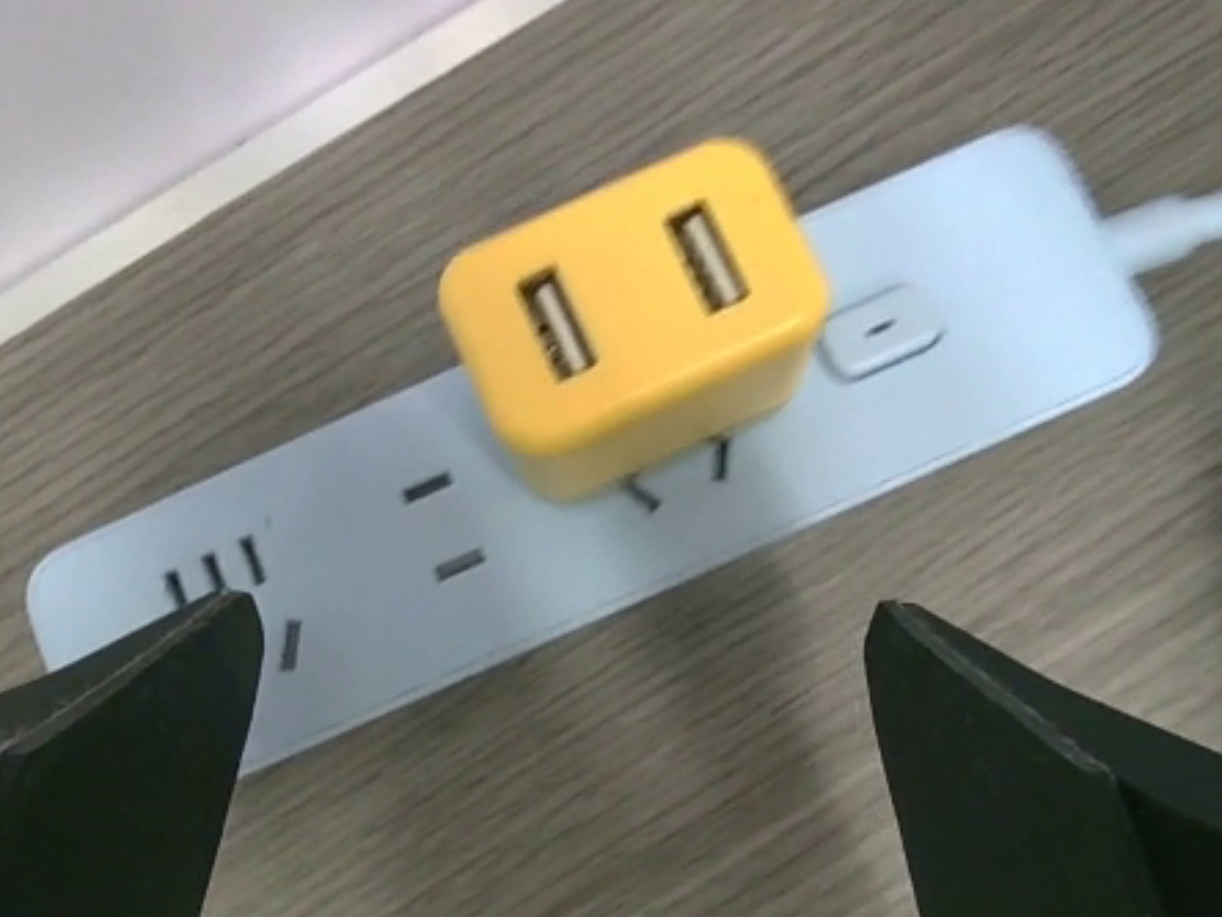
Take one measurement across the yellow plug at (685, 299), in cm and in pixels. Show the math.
True span ≈ 4.0 cm
Edges: (476, 393), (808, 245)
Span in the image = sqrt((808 - 476)^2 + (393 - 245)^2) = 363 px
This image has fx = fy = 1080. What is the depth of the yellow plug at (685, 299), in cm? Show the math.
Distance = focal length * true span / span in the image = 1080 * 4.0 / 363 = 11.9 cm
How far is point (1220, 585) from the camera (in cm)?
18.1
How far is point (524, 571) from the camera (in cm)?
15.9
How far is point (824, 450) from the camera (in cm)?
15.8
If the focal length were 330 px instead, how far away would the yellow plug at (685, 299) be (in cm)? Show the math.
Distance = focal length * true span / span in the image = 330 * 4.0 / 363 = 3.6 cm
